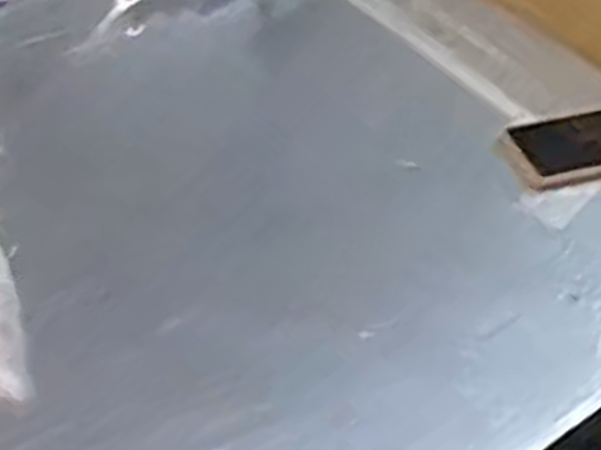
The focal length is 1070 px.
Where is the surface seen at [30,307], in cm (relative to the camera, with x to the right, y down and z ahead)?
(-21.8, 6.7, 85.1)

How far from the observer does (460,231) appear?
2.982 feet

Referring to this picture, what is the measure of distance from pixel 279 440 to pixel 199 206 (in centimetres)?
24.4

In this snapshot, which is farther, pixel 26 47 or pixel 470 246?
pixel 26 47

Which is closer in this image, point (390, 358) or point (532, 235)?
point (390, 358)

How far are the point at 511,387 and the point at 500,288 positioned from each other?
0.331 feet

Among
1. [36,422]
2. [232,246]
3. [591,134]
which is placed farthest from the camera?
[591,134]

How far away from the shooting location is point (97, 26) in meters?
1.05

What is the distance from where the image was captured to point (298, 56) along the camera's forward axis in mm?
1042

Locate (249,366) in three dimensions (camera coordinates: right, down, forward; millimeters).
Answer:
(-38, 105, 793)

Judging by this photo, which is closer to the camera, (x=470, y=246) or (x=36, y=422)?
(x=36, y=422)

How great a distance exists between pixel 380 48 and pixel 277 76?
0.10 meters

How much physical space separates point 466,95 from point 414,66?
0.210ft

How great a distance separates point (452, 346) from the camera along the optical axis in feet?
2.69

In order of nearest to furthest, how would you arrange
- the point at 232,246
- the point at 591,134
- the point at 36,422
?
the point at 36,422
the point at 232,246
the point at 591,134

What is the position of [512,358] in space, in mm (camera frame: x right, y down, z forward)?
(157, 99, 812)

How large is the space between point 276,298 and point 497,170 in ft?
0.81

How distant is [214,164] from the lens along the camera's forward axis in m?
0.94

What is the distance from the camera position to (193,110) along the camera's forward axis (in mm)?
990

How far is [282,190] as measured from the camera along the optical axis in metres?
0.93

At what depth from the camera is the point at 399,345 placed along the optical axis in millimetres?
817

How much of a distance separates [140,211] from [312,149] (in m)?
0.17

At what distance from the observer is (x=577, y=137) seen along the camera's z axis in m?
0.98
